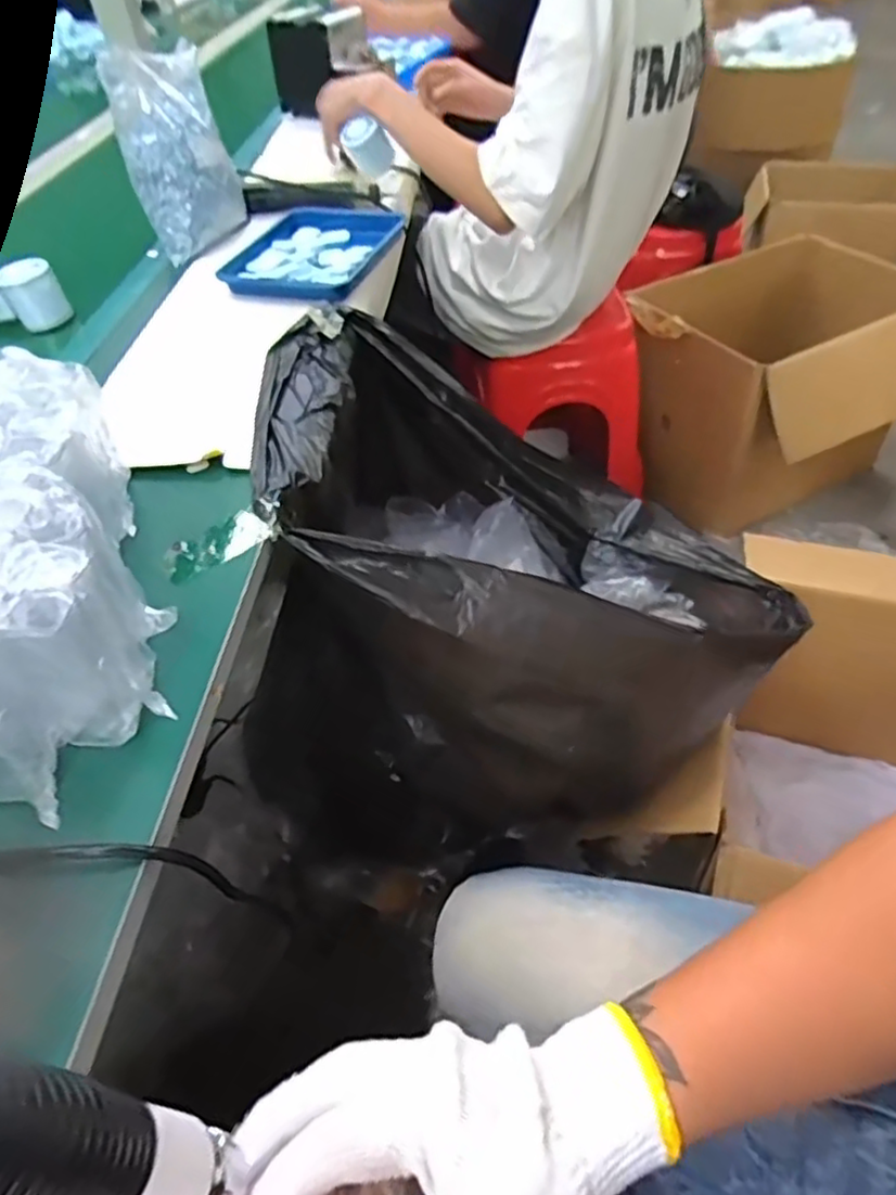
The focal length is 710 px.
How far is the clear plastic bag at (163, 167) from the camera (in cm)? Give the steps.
Opposite edges: (113, 45), (188, 263)
Actual size ≈ 28.3 cm
Size in the image = √((188 - 113)² + (263 - 45)²) = 231 px
Distance from the camera = focal length × actual size / size in the image = 710 × 28.3 / 231 = 87.0 cm
